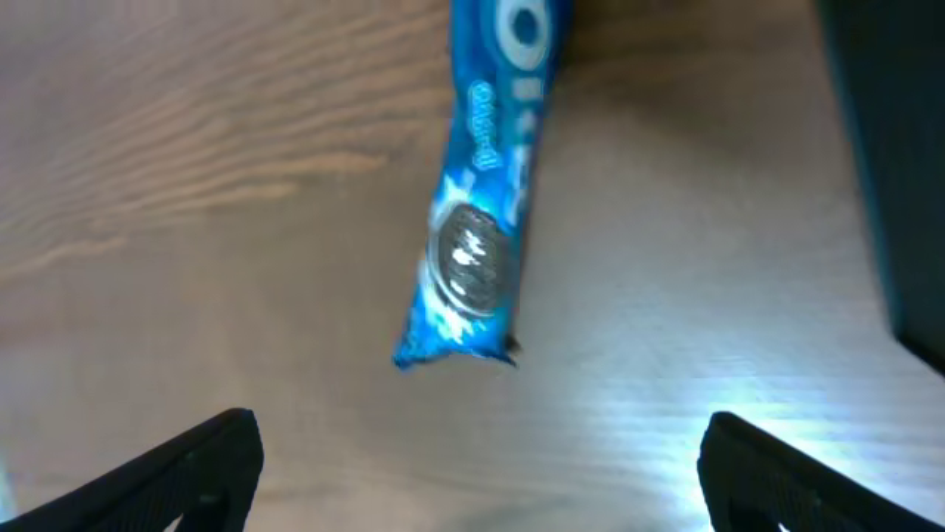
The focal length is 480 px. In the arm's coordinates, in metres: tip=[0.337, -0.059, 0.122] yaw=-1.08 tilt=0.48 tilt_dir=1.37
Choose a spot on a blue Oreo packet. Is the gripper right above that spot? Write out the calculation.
Blue Oreo packet: pixel (476, 222)
Spot straight below the gripper: (583, 301)
Offset right in the picture ≈ -0.035 m
Offset up in the picture ≈ 0.037 m
Picture right, in the arm's axes = (cos(yaw), sin(yaw)) = (cos(-1.08), sin(-1.08)) = (0.471, -0.882)
Picture up, in the arm's axes = (-sin(yaw), cos(yaw)) = (0.882, 0.471)
Move = offset right × picture right + offset up × picture up = -0.035 × (0.471, -0.882) + 0.037 × (0.882, 0.471) = (0.016, 0.048) m
New position = tip + move = (0.337, -0.059) + (0.016, 0.048) = (0.353, -0.011) m
Distance to move = √(0.016² + 0.048²) = 0.051 m
Lined up (within 0.02 m)? 0.051 ≥ 0.02, so no
